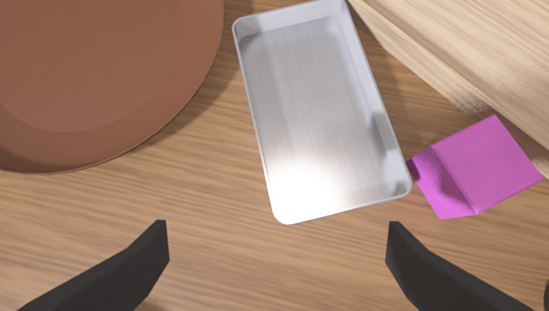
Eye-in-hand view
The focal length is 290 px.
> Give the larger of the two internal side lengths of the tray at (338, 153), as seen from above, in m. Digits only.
0.170
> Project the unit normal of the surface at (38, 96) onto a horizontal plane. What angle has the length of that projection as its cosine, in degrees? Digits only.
90
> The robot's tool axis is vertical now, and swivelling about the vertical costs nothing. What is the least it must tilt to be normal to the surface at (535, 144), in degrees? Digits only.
89
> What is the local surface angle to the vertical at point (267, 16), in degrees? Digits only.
1
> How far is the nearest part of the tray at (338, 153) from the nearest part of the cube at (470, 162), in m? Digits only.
0.009
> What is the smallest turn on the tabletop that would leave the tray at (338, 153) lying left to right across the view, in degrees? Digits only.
77
